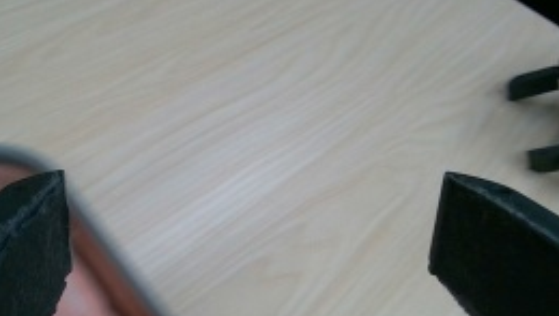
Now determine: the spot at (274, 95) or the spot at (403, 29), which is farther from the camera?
The spot at (403, 29) sits farther back.

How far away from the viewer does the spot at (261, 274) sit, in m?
Somewhere near 0.291 m.

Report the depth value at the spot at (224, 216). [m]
The spot at (224, 216) sits about 0.308 m away.

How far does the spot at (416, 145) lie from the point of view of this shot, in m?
Roughly 0.398 m.

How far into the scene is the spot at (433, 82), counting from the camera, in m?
It's 0.454 m away.

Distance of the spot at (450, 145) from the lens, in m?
Somewhere near 0.410 m.

